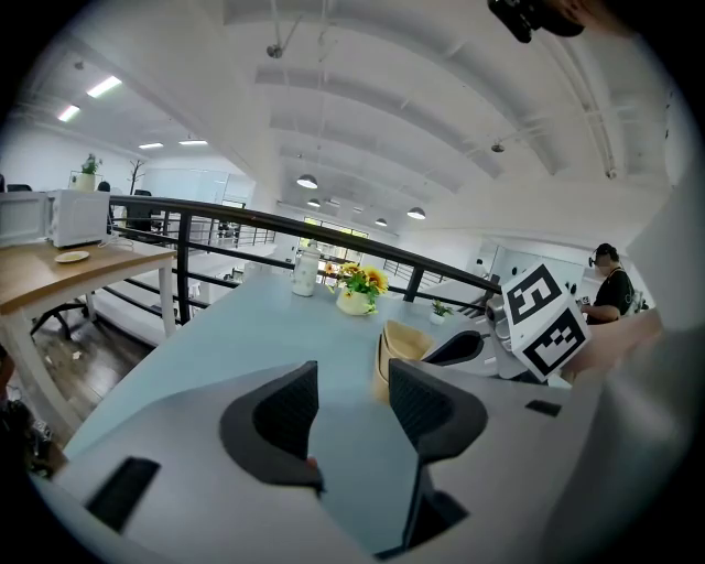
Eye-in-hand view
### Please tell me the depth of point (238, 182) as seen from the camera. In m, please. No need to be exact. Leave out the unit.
3.77

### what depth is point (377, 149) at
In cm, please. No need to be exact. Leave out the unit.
343

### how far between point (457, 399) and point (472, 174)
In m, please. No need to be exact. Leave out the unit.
5.19

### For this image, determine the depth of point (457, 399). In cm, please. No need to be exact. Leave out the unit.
4

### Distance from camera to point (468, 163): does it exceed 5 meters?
No.

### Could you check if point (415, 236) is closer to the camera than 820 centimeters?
Yes.

